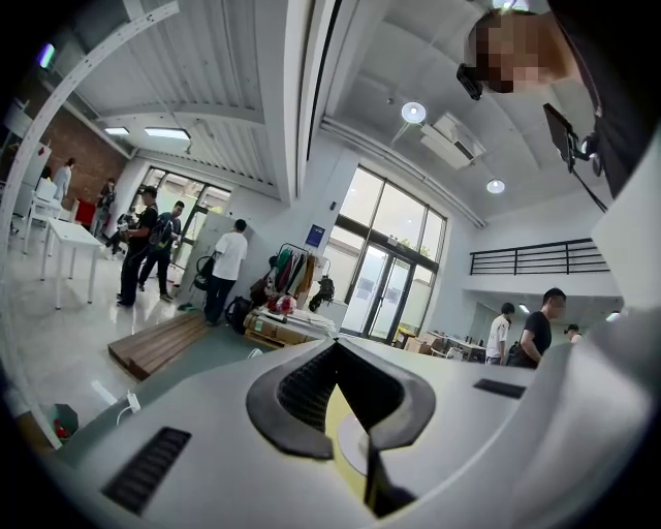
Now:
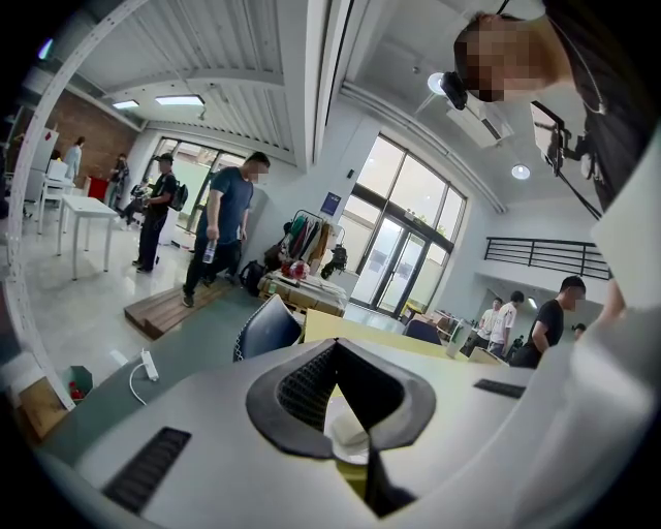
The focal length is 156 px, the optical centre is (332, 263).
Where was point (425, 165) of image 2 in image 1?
[403, 192]
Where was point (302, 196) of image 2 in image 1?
[286, 229]
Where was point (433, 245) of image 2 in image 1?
[418, 267]
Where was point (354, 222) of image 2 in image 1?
[340, 250]
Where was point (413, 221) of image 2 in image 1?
[396, 246]
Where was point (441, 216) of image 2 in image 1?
[423, 238]
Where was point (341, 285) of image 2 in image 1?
[329, 317]
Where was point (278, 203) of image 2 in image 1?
[263, 236]
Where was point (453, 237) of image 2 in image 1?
[437, 257]
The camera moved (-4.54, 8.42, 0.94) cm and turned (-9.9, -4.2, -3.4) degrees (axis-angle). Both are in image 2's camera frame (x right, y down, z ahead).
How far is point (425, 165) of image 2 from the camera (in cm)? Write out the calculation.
In image 1: (403, 192)
Lens distortion: too large to triangulate
Depth by eye ≈ 367.2 cm
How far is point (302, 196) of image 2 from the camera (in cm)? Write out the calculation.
In image 1: (286, 229)
Lens distortion: small
Corrected for the turn = (286, 229) rotated by (9.9, 4.2, 3.4) degrees = (299, 198)
Shift in x = 299 − 302 = -3 px, too small to triangulate
Depth by eye ≈ 308.4 cm
